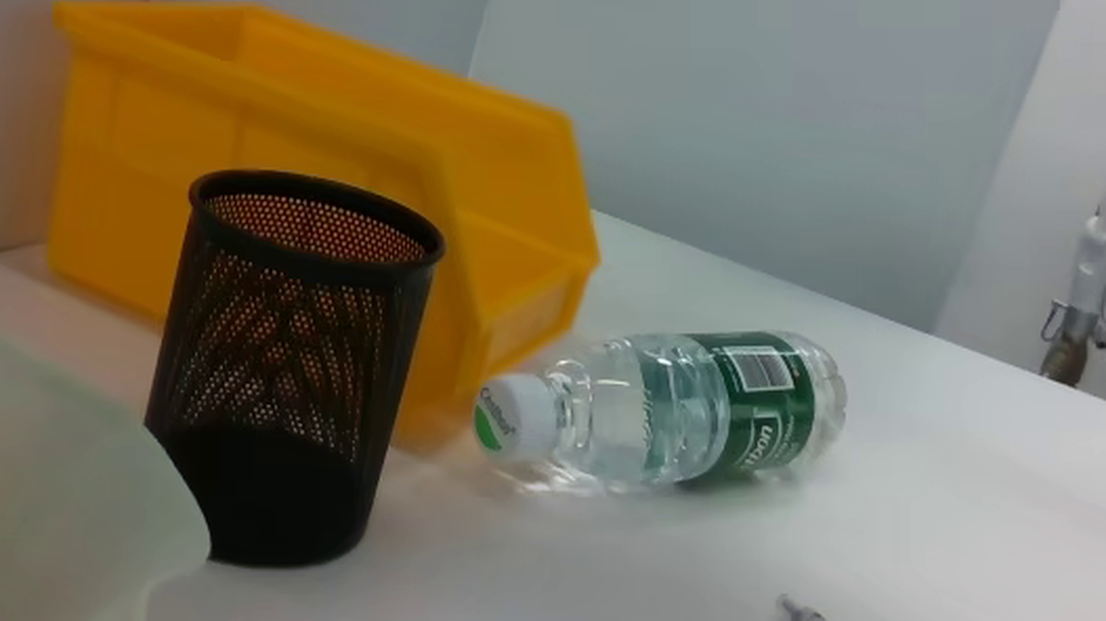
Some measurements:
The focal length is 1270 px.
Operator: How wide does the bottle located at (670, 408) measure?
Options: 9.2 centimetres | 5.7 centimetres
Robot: 5.7 centimetres
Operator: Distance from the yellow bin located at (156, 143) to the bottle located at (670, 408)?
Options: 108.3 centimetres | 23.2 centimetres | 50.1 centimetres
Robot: 23.2 centimetres
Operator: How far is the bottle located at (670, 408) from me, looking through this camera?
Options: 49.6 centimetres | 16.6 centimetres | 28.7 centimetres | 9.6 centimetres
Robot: 49.6 centimetres
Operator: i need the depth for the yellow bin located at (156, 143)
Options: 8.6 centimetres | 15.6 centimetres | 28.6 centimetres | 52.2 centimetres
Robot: 52.2 centimetres
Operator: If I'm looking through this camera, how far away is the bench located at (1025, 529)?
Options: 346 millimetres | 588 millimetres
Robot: 588 millimetres
